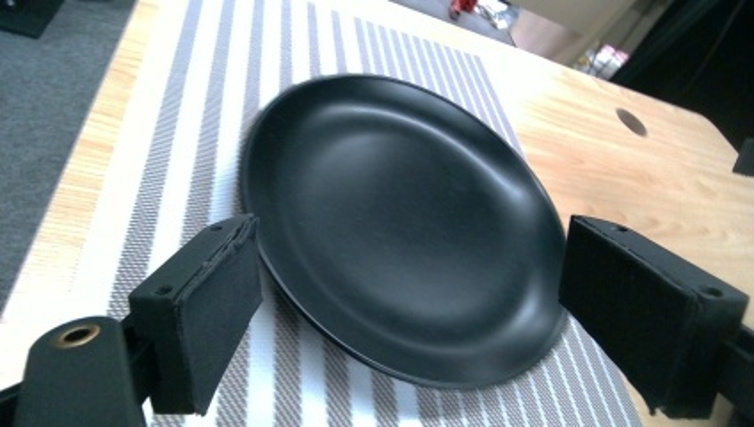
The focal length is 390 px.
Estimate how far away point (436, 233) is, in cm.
24.7
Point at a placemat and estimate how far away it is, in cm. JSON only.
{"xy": [178, 134], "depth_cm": 21.5}
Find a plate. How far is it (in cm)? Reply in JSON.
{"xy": [399, 228], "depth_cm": 23.8}
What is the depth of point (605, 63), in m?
1.844
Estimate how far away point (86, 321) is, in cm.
6.3
